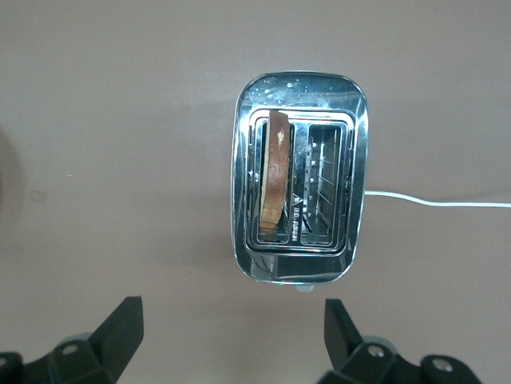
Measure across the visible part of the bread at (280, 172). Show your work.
Actual size ≈ 2.0 cm
Endpoints: (266, 171), (288, 173)
Apparent size = √((288 − 266)² + (173 − 171)²) = 22 px
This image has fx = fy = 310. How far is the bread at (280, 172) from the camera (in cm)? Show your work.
Depth = focal length × actual size / apparent size = 310 × 2.0 / 22 = 28.2 cm
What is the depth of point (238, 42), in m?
0.507
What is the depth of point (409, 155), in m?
0.530
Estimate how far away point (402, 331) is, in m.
0.583
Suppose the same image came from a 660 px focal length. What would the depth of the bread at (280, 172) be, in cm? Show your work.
Depth = focal length × actual size / apparent size = 660 × 2.0 / 22 = 60.0 cm
